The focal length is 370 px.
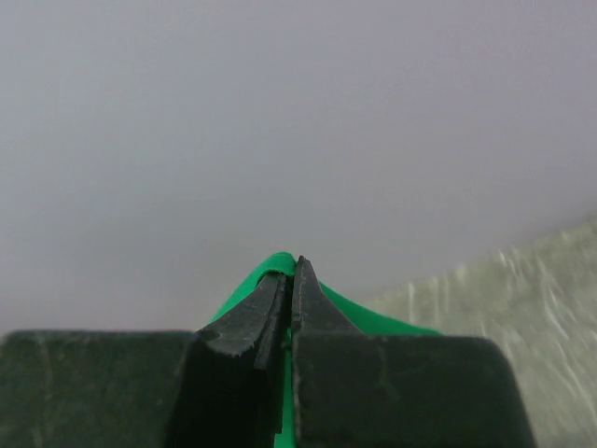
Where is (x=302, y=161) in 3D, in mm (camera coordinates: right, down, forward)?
(-5, -76, 460)

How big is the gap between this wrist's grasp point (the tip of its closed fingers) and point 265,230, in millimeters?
403

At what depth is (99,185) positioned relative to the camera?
0.464m

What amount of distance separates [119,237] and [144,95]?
0.784 feet

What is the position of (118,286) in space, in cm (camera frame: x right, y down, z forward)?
(-32.0, 10.9, 62.2)

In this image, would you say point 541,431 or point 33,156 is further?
point 541,431

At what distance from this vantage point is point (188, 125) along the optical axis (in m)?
0.413

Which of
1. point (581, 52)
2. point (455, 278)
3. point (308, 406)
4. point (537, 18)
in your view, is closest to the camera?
point (308, 406)

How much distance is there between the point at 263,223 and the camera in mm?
537

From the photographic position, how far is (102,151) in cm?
42.9

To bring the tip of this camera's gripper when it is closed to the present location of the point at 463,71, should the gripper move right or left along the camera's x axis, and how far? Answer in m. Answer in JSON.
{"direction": "right", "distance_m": 0.172}

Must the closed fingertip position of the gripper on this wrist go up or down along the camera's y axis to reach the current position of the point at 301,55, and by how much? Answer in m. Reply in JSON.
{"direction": "up", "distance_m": 0.185}

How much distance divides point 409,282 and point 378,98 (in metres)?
0.390

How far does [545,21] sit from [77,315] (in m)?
0.827

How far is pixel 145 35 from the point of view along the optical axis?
13.52 inches

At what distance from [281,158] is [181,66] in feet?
0.494

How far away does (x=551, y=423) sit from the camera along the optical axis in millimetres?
471

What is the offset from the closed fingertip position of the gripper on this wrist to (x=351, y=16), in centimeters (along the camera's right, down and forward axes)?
(4.7, -21.1, 19.1)

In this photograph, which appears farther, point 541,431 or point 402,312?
point 402,312

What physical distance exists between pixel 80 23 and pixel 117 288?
43.4 cm

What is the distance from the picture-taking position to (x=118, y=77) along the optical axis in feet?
1.212

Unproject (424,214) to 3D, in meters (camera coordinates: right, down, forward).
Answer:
(0.178, -0.012, 0.549)

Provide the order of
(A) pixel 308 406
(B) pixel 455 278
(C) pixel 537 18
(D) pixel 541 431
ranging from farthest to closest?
(B) pixel 455 278
(D) pixel 541 431
(C) pixel 537 18
(A) pixel 308 406

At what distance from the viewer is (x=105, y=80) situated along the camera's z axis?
0.371 metres

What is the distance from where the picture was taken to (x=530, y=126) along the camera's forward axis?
446 millimetres

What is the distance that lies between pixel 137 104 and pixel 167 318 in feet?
1.502
